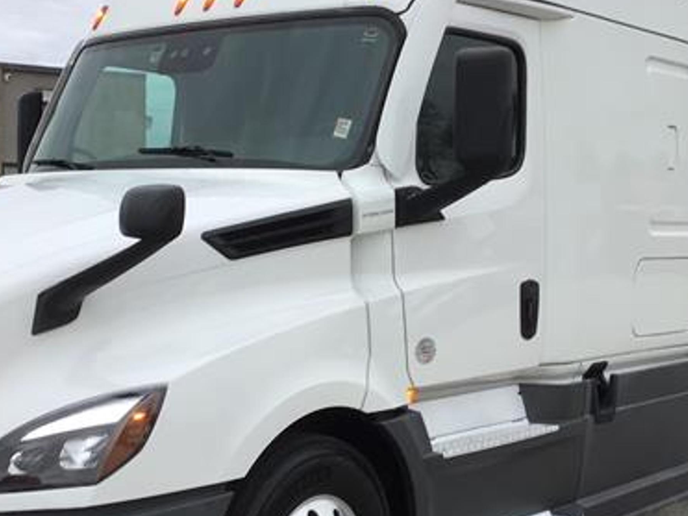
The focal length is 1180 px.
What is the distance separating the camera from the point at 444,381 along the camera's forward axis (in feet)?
15.3

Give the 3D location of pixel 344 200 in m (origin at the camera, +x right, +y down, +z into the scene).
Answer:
(0.00, -0.20, 4.18)

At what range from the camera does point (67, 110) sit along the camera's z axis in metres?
5.33

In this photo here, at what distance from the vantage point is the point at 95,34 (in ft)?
18.2

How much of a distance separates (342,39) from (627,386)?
2.28 m

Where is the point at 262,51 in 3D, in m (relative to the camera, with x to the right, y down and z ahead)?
(-0.33, -0.83, 4.74)

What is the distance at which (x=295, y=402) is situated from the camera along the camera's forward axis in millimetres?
3865

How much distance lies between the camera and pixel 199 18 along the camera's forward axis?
5060 mm

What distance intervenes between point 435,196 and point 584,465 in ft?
5.44

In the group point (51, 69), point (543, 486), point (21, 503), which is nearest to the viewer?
point (21, 503)

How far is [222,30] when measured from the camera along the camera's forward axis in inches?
195

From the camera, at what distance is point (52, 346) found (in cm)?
354

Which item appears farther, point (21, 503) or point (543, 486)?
point (543, 486)

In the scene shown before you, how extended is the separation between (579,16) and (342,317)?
217cm

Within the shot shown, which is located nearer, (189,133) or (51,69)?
(189,133)

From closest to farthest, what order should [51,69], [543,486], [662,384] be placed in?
[543,486]
[662,384]
[51,69]

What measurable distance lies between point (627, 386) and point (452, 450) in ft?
4.81

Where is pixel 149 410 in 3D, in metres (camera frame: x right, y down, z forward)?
(-0.57, 0.45, 3.46)

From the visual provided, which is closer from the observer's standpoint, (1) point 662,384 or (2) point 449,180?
(2) point 449,180

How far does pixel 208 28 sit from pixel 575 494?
8.63ft

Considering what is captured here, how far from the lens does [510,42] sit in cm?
508

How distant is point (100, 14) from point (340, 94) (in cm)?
173

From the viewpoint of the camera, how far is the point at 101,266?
3.55 meters
